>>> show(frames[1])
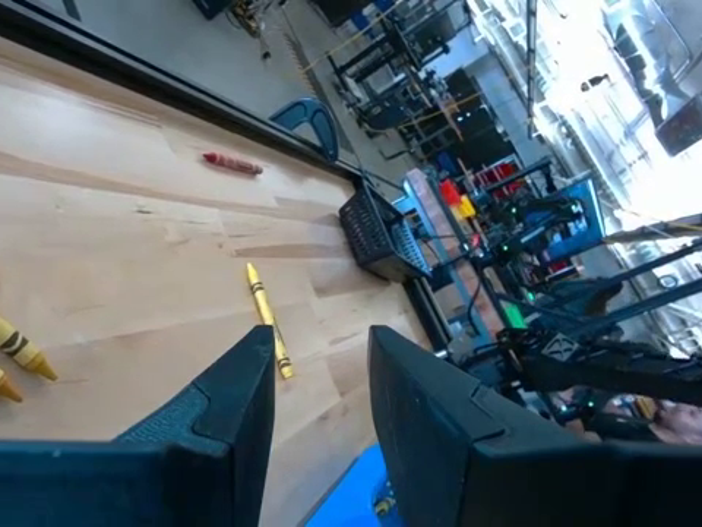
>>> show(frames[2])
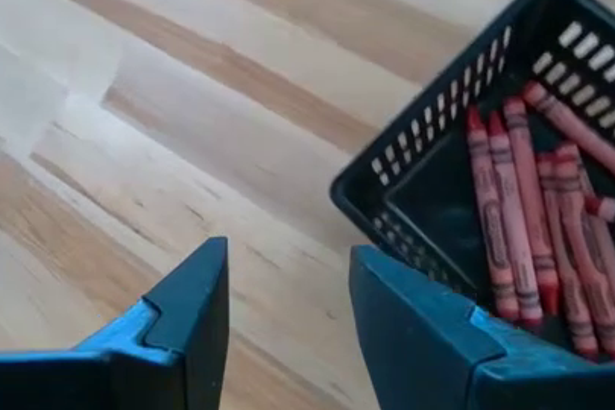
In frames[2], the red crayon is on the right.
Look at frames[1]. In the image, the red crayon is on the left.
